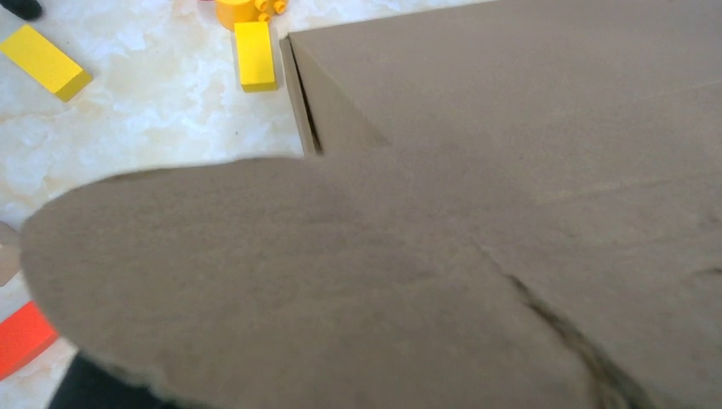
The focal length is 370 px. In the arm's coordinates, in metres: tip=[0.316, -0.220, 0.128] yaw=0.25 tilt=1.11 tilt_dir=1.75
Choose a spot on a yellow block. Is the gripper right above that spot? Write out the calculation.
Yellow block: pixel (25, 47)
Spot straight below the gripper: (343, 269)
Offset right in the picture ≈ -0.217 m
Offset up in the picture ≈ 0.143 m
Picture right, in the arm's axes = (cos(yaw), sin(yaw)) = (cos(0.25), sin(0.25)) = (0.969, 0.247)
Picture up, in the arm's axes = (-sin(yaw), cos(yaw)) = (-0.247, 0.969)
Move = offset right · picture right + offset up · picture up = -0.217 · (0.969, 0.247) + 0.143 · (-0.247, 0.969) = (-0.246, 0.085) m
Goal = tip + move = (0.316, -0.220) + (-0.246, 0.085) = (0.070, -0.135) m
Distance to move = √((-0.246)² + 0.085²) = 0.260 m
Lined up (within 0.02 m)? 0.260 ≥ 0.02, so no
